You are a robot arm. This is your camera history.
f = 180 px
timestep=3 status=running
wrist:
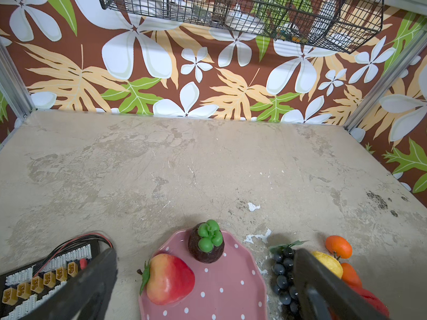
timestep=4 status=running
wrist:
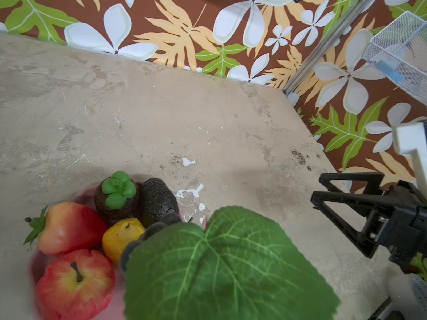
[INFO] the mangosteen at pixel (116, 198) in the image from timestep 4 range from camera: 23 centimetres
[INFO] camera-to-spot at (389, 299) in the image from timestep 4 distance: 44 centimetres
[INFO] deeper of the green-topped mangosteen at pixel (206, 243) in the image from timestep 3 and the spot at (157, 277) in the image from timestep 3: The green-topped mangosteen at pixel (206, 243) in the image from timestep 3
